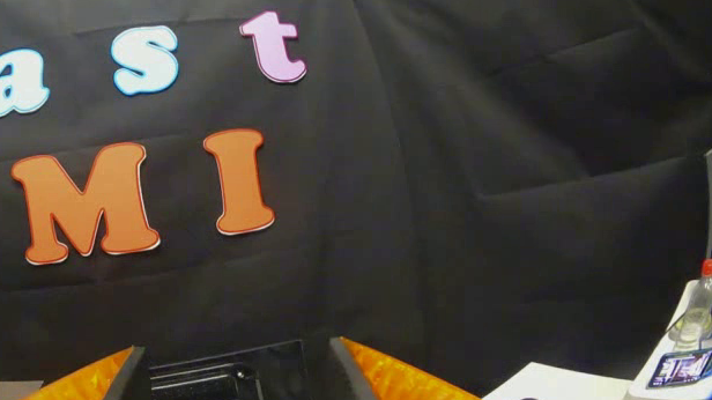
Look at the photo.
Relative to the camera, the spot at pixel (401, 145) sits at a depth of 132.6 cm.
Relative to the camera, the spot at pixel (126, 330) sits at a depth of 81.9 cm.
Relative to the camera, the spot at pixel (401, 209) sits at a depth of 127.3 cm.
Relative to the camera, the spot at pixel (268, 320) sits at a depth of 101.3 cm.
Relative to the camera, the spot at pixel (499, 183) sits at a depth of 106.6 cm.
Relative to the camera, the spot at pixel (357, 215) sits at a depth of 118.4 cm.
